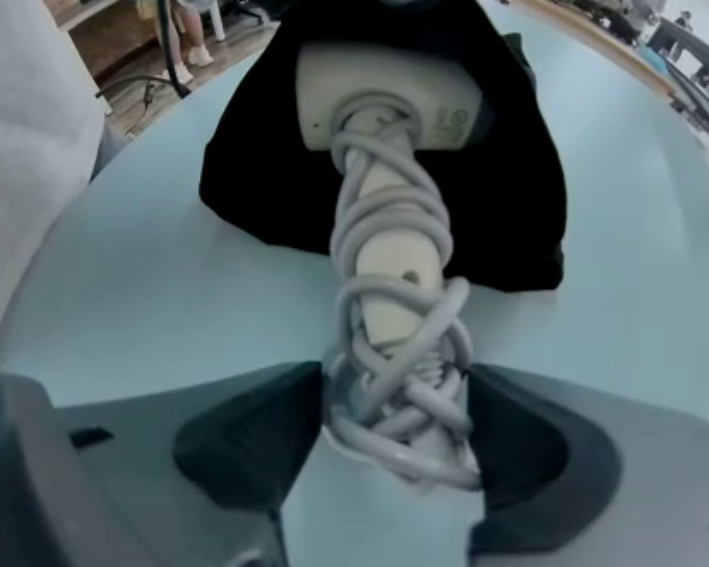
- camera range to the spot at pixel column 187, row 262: 0.147 m
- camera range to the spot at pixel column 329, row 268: 0.146 m
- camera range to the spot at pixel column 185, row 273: 0.145 m
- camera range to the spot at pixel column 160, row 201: 0.159 m
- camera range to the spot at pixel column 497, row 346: 0.134 m
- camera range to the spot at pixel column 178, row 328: 0.137 m
